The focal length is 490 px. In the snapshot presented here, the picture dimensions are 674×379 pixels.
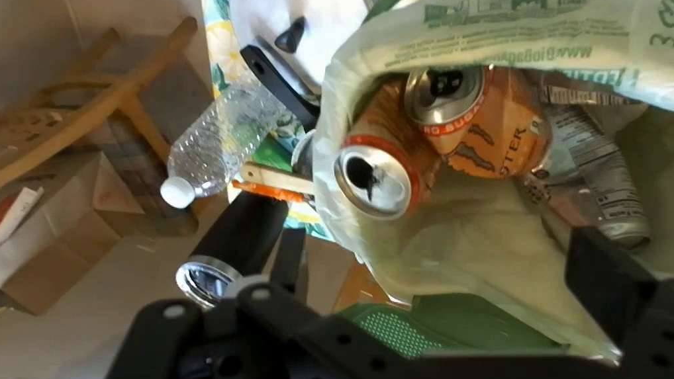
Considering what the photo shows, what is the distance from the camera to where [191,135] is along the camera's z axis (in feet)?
1.569

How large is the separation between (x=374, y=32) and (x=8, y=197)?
1.214m

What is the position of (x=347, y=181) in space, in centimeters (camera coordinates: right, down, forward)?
(0.7, -0.5, 30.6)

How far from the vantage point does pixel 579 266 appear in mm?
150

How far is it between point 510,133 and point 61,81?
1332 mm

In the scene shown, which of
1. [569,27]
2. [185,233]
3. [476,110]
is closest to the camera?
[569,27]

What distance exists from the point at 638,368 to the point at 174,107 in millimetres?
1764

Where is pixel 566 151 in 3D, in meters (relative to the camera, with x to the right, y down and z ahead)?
(0.182, -0.030, 0.379)

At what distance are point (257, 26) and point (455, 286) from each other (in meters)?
0.325

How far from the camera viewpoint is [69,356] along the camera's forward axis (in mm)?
1444

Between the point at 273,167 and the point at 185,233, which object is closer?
the point at 273,167

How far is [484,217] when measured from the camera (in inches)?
14.87

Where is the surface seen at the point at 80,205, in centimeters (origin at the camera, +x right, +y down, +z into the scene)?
(-63.0, 3.9, 121.3)

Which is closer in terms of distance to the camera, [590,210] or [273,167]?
[590,210]

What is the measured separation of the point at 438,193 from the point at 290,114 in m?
0.255

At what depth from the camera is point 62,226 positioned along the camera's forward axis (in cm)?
117.8

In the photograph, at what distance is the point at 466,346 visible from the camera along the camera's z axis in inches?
13.54

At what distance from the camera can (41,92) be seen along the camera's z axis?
132.3 centimetres

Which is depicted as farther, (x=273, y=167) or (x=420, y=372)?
(x=273, y=167)

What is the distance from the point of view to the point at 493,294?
332mm

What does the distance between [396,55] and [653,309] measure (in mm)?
198

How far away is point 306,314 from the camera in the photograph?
0.342 ft

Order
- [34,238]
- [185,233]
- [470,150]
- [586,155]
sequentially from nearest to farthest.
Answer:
[470,150], [586,155], [34,238], [185,233]
